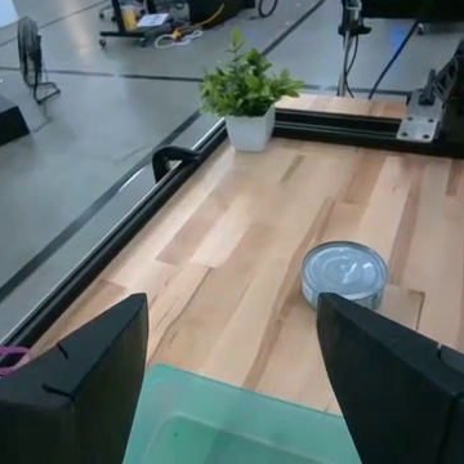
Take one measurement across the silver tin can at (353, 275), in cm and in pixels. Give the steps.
Actual size ≈ 8.4 cm
Opposite edges: (302, 275), (387, 275)
Size in pixels = 387 − 302 = 85 px
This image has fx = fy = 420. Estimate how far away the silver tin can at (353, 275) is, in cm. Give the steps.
Distance = focal length × actual size / size in pixels = 420 × 8.4 / 85 = 41.5 cm
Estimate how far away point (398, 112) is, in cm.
70.8
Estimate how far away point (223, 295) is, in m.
0.474
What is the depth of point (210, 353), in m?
0.418
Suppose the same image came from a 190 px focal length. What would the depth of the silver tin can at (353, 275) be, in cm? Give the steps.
Distance = focal length × actual size / size in pixels = 190 × 8.4 / 85 = 18.8 cm
